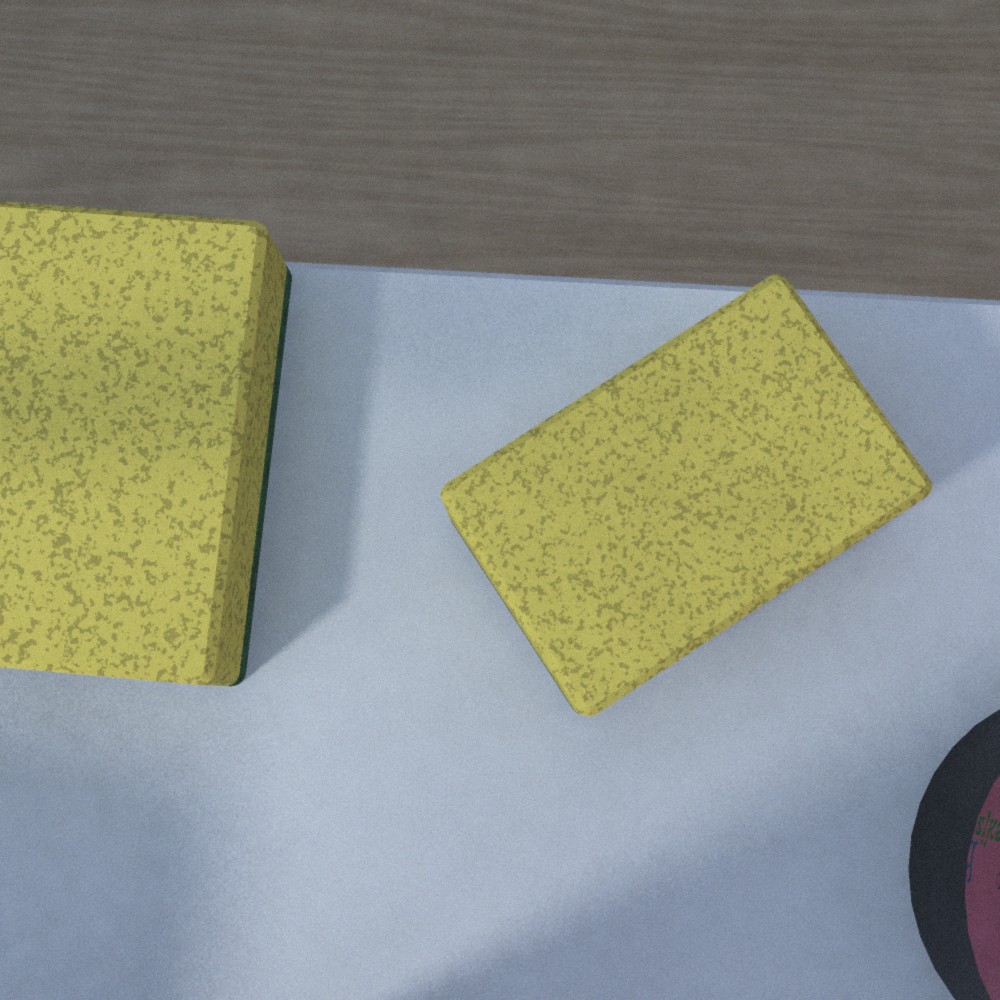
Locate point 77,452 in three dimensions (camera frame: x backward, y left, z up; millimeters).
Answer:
(-287, 93, 10)

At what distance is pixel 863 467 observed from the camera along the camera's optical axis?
11.04 inches

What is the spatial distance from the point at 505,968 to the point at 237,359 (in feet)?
0.500

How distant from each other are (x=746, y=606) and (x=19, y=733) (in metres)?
0.175

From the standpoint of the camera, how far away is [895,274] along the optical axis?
1010 millimetres

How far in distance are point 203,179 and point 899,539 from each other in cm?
83.7

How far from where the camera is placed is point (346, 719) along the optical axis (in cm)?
31.1

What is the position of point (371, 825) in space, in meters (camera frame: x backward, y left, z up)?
(-0.307, 0.030, -0.077)

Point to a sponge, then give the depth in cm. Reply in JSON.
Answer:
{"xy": [683, 494], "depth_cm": 28.0}

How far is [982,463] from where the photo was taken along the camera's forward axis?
0.316 meters

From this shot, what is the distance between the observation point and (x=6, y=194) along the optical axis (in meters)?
1.037

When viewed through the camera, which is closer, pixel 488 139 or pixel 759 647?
pixel 759 647

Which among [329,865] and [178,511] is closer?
[178,511]

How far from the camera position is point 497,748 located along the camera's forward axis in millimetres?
309

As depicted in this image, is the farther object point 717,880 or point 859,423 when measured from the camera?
point 717,880

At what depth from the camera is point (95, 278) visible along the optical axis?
293mm

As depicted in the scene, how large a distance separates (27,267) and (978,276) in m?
0.868

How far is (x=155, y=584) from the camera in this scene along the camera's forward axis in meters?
0.282
